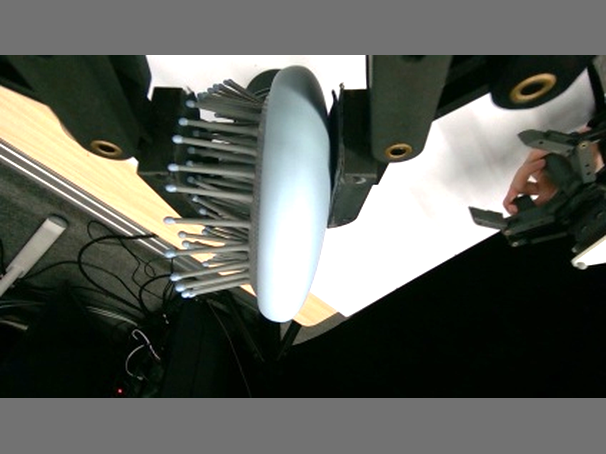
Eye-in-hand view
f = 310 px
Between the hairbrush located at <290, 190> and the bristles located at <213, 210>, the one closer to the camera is the hairbrush.
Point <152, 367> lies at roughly 136.9cm from the camera.
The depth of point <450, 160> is 44.3cm.
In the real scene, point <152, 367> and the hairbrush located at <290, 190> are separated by 159.4cm, point to point.
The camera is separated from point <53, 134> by 39.1cm.
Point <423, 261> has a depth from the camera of 56.6cm.
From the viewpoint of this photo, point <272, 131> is 6.9cm away.
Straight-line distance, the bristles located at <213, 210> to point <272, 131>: 3.2cm.
